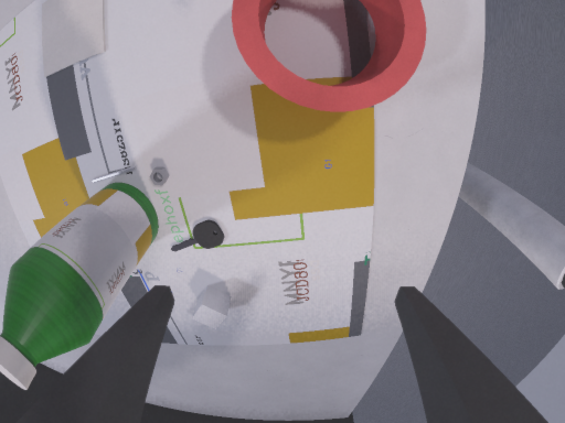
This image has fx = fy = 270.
> Is pixel column 484, row 229 less than 0.84 m away from where the picture was taken? Write 1 for yes and 0 for no.
0
> farther from camera: the bottle at column 73, row 279 or the tile at column 71, row 32? Answer in a sentence.
Measured from the camera, the farther of the bottle at column 73, row 279 and the tile at column 71, row 32 is the tile.
> Estimate depth: the key at column 203, row 236. Answer in a sentence.
The key at column 203, row 236 appears at a camera distance of 0.216 m.
> The nut at column 157, row 179 vs the block at column 212, row 307: is the first one nearer the camera? Write 1 for yes and 0 for no.
1
> Is pixel column 150, row 420 or is pixel column 365, row 347 the farther one from the camera? Answer in a sentence.
Of pixel column 150, row 420 and pixel column 365, row 347, the one sitting further away is pixel column 150, row 420.
> For this image, determine the depth of pixel column 194, row 111. Answer in a sentence.
The estimated depth of pixel column 194, row 111 from the camera is 0.173 m.
